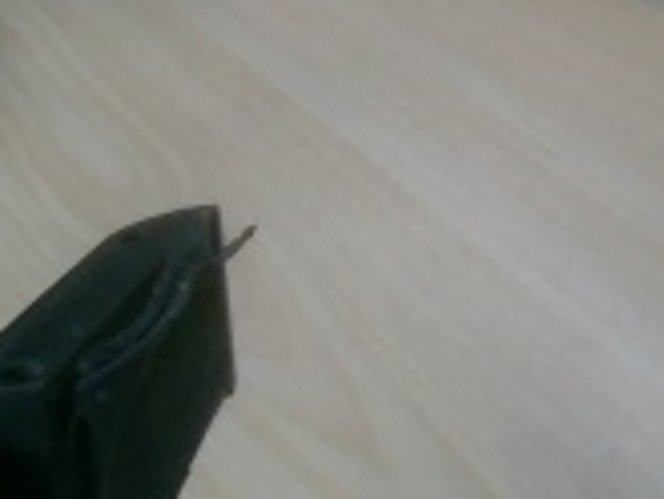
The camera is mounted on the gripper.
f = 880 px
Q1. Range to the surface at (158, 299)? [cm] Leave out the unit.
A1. 8.3

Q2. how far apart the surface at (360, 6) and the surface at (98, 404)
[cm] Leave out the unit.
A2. 19.7

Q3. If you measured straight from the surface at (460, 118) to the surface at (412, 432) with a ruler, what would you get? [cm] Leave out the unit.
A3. 8.1

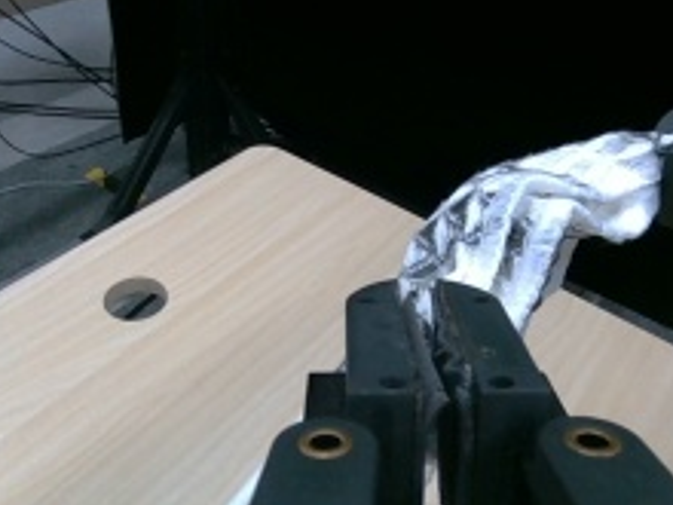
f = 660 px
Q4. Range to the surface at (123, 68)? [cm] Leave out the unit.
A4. 147.6

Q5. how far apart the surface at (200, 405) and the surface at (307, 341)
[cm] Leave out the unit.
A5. 9.7

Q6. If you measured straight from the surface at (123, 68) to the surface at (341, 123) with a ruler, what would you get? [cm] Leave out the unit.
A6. 49.6

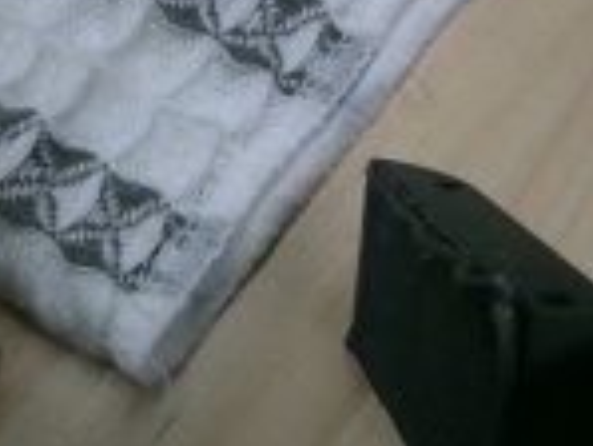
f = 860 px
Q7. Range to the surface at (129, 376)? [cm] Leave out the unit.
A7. 10.1

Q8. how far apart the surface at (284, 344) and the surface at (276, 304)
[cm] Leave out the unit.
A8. 0.5

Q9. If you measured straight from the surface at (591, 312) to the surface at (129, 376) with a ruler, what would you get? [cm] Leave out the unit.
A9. 5.2

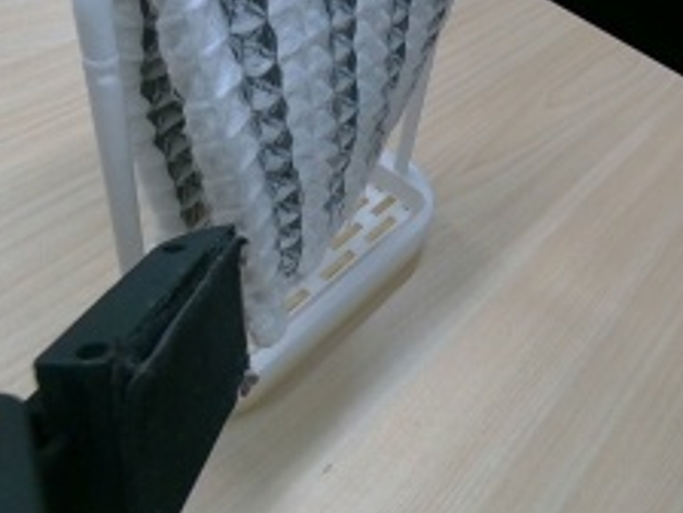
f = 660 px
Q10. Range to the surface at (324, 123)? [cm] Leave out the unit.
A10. 19.2

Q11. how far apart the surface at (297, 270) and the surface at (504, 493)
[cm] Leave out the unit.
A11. 12.8

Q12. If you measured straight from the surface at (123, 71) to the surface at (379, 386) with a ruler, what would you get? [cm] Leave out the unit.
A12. 17.3

